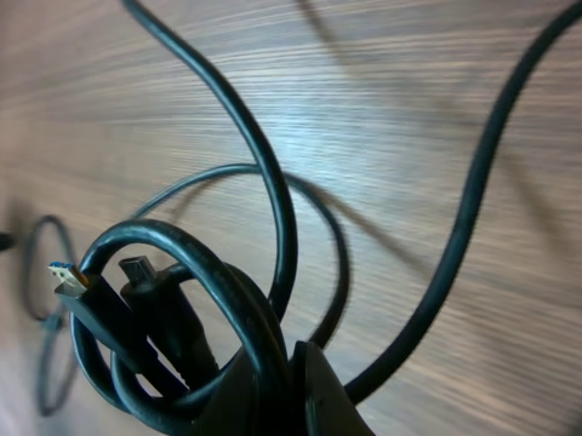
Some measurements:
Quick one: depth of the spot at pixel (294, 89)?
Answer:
21.2 cm.
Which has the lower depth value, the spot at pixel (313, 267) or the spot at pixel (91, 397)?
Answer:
The spot at pixel (313, 267).
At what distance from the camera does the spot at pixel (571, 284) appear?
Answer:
13.7 cm.
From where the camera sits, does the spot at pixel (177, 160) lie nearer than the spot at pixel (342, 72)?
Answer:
No.
